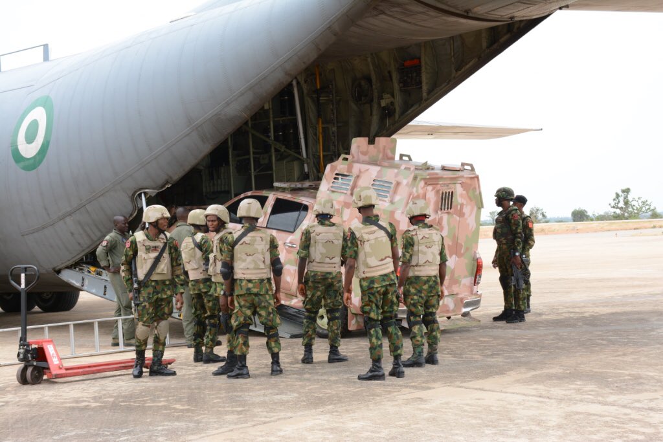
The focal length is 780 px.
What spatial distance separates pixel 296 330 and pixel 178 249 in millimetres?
3105

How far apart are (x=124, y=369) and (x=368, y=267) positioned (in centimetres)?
316

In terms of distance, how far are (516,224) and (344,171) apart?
3086 mm

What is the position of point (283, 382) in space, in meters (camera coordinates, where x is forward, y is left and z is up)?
(8.09, 0.50, -1.68)

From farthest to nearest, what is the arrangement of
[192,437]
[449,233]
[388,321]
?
[449,233] > [388,321] > [192,437]

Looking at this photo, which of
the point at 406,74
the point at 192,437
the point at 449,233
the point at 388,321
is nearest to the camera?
the point at 192,437

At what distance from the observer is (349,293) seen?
840 cm

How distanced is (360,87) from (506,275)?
4161mm

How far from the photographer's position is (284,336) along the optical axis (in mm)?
11266

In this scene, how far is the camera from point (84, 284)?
501 inches

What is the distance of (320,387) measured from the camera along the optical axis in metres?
7.67

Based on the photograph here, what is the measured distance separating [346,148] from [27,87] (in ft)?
18.6

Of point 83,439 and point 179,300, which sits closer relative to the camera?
point 83,439

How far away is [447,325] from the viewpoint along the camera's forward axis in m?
10.9

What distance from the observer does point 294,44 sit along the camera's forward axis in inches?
398

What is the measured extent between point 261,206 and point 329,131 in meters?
2.48

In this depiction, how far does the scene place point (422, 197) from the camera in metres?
10.4

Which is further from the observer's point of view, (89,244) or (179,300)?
(89,244)

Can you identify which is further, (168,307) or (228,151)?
(228,151)

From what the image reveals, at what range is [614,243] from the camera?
37344mm

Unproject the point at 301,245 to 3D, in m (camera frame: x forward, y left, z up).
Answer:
(9.00, 0.35, -0.29)

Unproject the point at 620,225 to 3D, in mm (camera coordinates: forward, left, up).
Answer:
(63156, -23507, -369)

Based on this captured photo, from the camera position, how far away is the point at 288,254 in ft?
36.3
